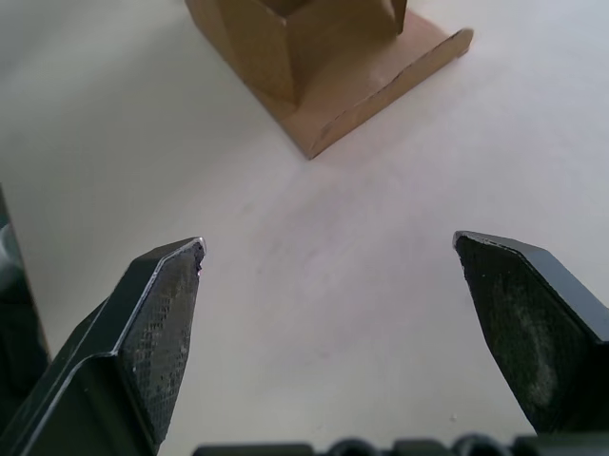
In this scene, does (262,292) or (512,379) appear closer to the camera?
(512,379)

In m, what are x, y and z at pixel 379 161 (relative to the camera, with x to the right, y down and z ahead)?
(0.037, -0.031, 0.186)

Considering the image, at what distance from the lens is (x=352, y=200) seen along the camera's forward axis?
0.590 feet

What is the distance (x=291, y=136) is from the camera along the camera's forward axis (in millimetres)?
200

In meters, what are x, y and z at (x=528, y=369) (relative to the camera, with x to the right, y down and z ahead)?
(0.043, 0.028, 0.072)

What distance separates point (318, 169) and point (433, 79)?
80mm

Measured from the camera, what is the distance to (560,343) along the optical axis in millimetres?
63

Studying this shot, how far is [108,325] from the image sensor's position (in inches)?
2.38

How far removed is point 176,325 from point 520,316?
71mm

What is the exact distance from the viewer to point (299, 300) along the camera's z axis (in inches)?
6.37

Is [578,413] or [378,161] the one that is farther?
[378,161]

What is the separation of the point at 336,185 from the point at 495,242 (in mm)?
106

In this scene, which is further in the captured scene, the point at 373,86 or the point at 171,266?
the point at 373,86

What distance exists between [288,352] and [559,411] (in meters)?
0.101

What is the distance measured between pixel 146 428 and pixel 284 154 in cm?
15.2

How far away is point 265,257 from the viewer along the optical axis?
0.574 feet

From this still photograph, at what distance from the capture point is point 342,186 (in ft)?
0.604

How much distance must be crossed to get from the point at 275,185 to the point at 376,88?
74 mm

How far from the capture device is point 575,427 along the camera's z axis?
61 millimetres

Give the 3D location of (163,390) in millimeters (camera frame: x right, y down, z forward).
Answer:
(-27, 32, 71)

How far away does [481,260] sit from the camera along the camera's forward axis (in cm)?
9.0
